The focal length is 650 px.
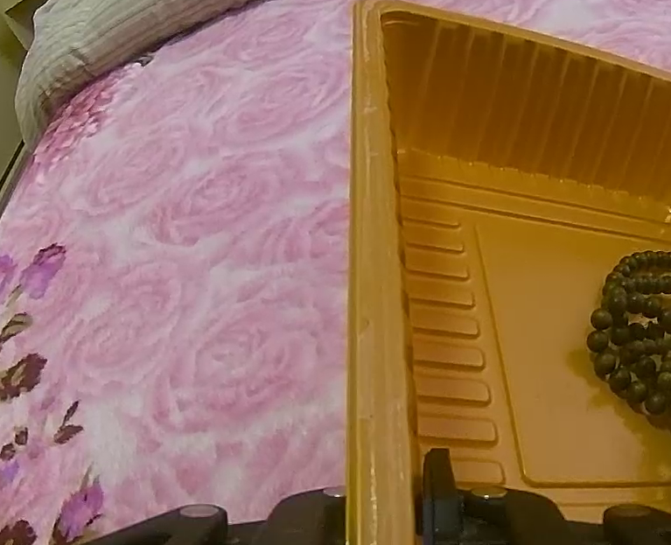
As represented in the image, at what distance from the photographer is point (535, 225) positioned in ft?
0.885

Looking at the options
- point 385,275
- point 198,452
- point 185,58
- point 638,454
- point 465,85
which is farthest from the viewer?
point 185,58

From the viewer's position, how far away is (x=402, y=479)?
10.8cm

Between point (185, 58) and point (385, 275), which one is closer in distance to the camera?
point (385, 275)

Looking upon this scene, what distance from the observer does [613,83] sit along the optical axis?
0.277 meters

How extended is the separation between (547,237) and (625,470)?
0.110m

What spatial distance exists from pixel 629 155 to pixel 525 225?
7.7cm

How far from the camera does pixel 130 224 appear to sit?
48.8cm

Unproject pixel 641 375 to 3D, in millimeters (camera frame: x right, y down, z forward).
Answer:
(106, 36, 207)

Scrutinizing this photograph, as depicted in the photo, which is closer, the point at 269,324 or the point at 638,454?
the point at 638,454

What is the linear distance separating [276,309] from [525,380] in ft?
0.585

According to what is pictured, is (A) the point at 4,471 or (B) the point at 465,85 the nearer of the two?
(B) the point at 465,85

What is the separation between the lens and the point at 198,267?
414 millimetres

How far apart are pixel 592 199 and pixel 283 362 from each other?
0.174 m

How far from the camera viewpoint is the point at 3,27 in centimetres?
182.8

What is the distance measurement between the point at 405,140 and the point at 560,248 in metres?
0.084

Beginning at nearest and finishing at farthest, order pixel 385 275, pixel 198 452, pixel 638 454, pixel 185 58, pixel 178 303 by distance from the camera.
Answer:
pixel 385 275 → pixel 638 454 → pixel 198 452 → pixel 178 303 → pixel 185 58

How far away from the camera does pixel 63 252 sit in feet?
1.667

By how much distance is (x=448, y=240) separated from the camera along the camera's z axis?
0.829 feet

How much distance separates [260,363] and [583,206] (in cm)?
18.0

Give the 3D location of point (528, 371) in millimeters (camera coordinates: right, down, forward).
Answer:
(65, 34, 213)

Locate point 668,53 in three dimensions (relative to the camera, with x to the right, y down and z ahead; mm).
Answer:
(224, -154, 388)

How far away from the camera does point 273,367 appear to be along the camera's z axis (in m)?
0.331
